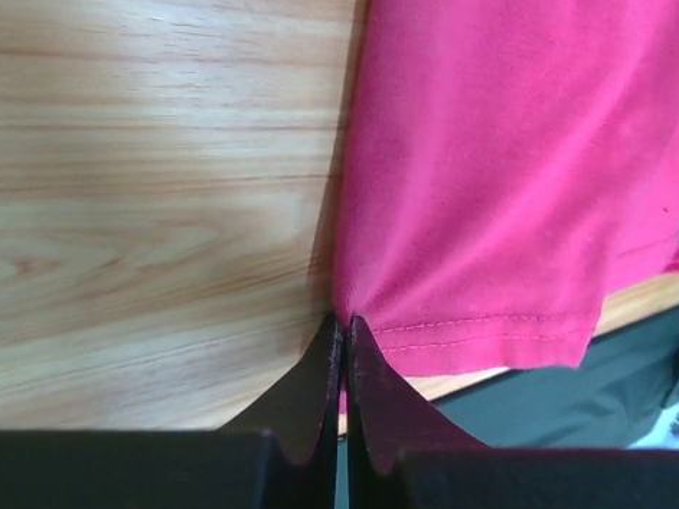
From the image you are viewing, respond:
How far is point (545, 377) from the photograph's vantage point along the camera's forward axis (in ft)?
0.781

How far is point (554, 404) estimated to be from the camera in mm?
256

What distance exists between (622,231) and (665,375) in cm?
18.3

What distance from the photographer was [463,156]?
0.452ft

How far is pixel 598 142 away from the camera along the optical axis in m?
0.168

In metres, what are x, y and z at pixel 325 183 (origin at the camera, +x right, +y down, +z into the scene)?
(-0.003, -0.015, 0.124)

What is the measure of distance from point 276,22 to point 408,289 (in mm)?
75

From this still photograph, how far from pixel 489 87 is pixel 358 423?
87mm

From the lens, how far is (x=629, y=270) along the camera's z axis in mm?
214

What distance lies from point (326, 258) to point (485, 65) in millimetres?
58

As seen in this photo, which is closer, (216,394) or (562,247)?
(216,394)

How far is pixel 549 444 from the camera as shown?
0.107ft

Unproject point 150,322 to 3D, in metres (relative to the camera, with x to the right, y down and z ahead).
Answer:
(-0.039, 0.014, 0.118)

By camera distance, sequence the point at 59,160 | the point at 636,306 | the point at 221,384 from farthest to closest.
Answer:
the point at 636,306 > the point at 221,384 > the point at 59,160

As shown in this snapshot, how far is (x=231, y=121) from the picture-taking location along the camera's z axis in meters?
0.104

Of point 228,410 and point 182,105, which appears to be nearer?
point 182,105

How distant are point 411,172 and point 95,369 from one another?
80mm

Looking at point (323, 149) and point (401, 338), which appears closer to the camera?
point (323, 149)

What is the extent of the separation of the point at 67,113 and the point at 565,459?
8.7 centimetres

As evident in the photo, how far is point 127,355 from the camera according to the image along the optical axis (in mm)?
119

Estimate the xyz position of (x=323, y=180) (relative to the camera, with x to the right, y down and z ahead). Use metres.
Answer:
(-0.003, -0.016, 0.123)

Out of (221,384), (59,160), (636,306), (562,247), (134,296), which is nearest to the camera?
(59,160)

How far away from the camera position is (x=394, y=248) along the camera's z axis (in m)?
0.137
